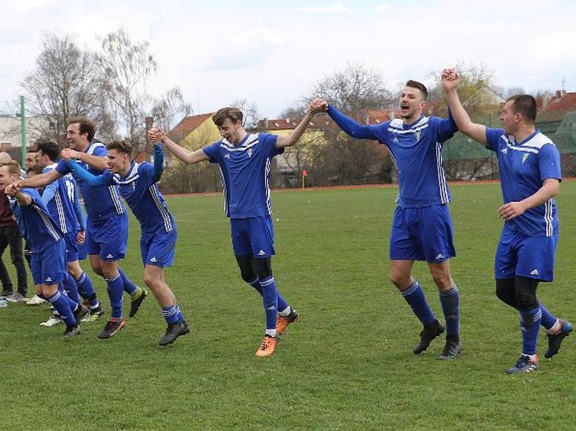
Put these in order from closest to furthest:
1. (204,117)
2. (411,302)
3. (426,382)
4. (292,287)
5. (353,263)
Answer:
(426,382)
(411,302)
(292,287)
(353,263)
(204,117)

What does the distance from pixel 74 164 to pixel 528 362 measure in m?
4.71

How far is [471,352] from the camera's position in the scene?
6.92 meters

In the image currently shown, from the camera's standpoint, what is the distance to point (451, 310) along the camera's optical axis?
23.0 ft

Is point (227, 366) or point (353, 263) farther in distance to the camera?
point (353, 263)

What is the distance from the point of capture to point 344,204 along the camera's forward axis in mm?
30821

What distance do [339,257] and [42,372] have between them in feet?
26.7

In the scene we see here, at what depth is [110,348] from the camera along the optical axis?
7.72 m

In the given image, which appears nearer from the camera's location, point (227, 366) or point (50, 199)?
point (227, 366)

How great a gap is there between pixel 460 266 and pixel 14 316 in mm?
6753

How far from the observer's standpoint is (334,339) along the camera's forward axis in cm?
770

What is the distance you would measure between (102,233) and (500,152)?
14.2 ft

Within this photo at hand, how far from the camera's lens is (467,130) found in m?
6.49

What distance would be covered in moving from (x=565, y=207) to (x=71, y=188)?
18208mm

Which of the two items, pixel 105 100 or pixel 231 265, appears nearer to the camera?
pixel 231 265

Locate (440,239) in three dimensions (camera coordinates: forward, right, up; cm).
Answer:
(681, 131, -21)

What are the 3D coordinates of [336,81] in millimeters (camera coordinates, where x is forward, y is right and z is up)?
(61074, 3767, 10345)

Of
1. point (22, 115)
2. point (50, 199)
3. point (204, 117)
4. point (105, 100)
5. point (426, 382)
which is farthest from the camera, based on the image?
point (204, 117)

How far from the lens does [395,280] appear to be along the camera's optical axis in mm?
7064

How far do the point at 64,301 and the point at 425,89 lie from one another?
4.35m

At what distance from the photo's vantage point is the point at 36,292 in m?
10.2

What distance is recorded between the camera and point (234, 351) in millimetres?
7378

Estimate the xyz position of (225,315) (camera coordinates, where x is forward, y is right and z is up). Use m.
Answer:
(9.19, -0.73, -1.17)
